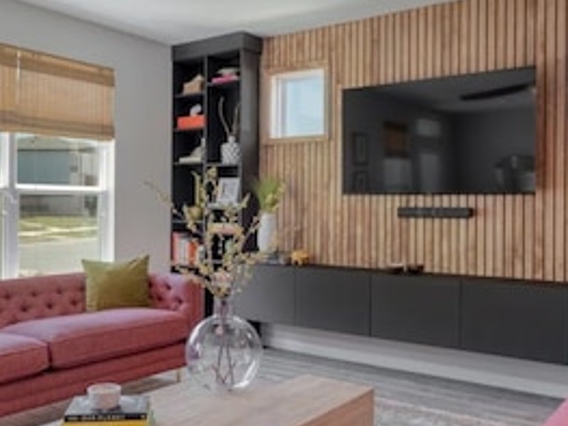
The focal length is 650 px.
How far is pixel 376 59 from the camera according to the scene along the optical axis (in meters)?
5.11

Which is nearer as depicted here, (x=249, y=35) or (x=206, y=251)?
(x=206, y=251)

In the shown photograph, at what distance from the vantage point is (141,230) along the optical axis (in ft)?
18.7

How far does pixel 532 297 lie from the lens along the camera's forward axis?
4.08 meters

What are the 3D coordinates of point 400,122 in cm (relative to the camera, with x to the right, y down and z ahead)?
(85, -67, 484)

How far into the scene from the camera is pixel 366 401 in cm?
288

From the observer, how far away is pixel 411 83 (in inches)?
188

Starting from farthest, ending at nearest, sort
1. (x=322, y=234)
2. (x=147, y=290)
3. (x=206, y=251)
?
(x=322, y=234) > (x=147, y=290) > (x=206, y=251)

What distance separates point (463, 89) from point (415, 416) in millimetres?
2222

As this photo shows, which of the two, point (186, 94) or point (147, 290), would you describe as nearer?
point (147, 290)

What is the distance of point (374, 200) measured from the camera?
5115 mm

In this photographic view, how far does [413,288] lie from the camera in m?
4.51

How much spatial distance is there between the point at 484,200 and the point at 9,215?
342 centimetres

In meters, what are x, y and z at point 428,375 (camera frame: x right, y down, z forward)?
(1.04, 1.17, 4.75)

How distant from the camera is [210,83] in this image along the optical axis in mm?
5776

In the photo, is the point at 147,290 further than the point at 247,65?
No

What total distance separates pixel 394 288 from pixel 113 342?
196cm

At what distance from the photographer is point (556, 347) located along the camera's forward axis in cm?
397

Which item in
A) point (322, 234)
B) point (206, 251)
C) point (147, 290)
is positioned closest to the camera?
point (206, 251)

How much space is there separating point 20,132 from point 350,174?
8.21 feet

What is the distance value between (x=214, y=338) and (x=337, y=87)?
305cm

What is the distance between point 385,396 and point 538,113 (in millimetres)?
2119

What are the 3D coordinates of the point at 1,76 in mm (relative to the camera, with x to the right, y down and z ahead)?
(-2016, -966, 4563)
